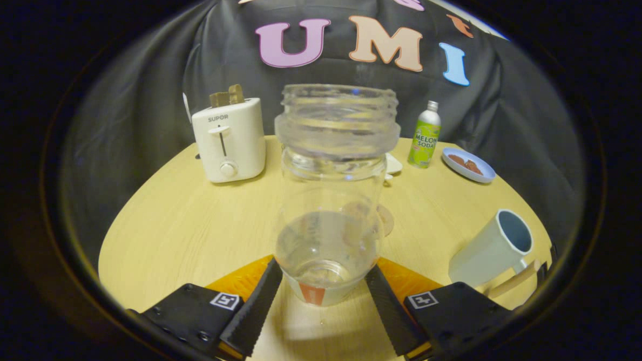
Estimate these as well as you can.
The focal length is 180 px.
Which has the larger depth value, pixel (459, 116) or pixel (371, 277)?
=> pixel (459, 116)
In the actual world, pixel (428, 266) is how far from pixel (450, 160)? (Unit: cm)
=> roughly 38.4cm
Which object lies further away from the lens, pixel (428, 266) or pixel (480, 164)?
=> pixel (480, 164)
